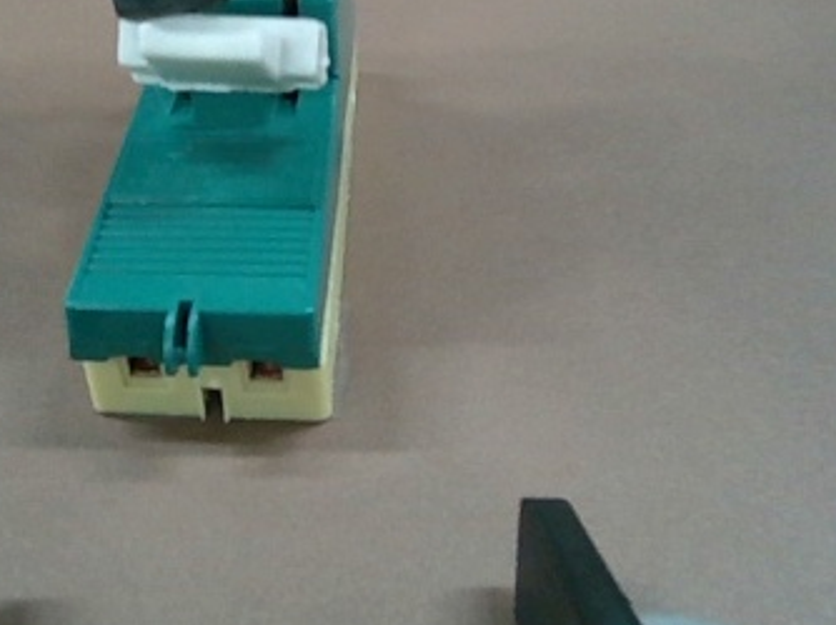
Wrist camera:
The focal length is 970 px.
[request] In the eye-in-hand camera, how far vertically is the white lever near <221, 43> from the gripper's approach line? I need it in inches. Format: JSON Count up as positive.
[reply] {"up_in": 3.4}
[request] Relative to the gripper's current aim, how far over and up or down is the load switch near <211, 241>? I need it in inches. Format: JSON Use signs: + is right and up.
[reply] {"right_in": -0.2, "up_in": 2.0}
[request] What's the approach-axis offset to the white lever near <221, 43> from the fingertips? I need it in inches. Format: JSON
[reply] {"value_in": 1.0}
[request] Work out how far left or right the white lever near <221, 43> is from the claw. I need it in inches. Format: JSON Count right as positive.
[reply] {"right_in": -0.1}
